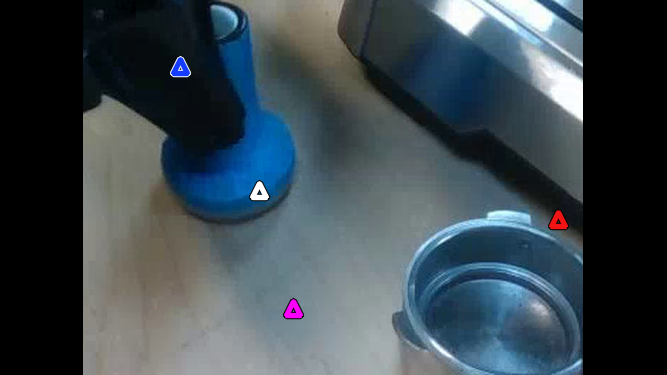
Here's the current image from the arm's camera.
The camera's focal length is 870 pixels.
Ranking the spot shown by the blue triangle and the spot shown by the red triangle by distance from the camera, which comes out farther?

The spot shown by the red triangle

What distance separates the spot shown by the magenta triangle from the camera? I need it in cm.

Approximately 29.9 cm

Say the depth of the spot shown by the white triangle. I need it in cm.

Approximately 31.3 cm

